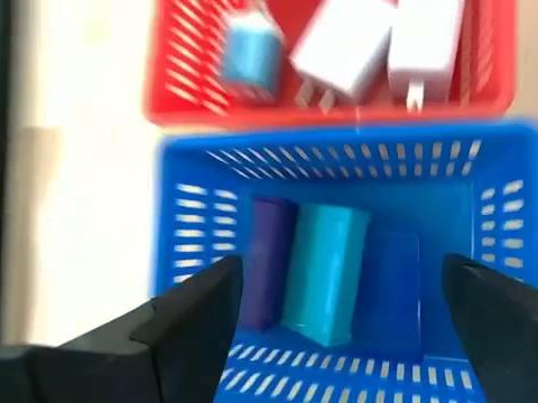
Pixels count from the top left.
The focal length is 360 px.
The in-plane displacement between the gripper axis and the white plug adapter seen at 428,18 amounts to 1.5 inches to the right and 3.0 inches up.
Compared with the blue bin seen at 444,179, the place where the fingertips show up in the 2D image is lower.
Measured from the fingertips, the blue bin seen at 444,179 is 3.5 inches away.
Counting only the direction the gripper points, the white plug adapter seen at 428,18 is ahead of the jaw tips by 2.6 inches.
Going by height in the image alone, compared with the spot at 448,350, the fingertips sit higher.
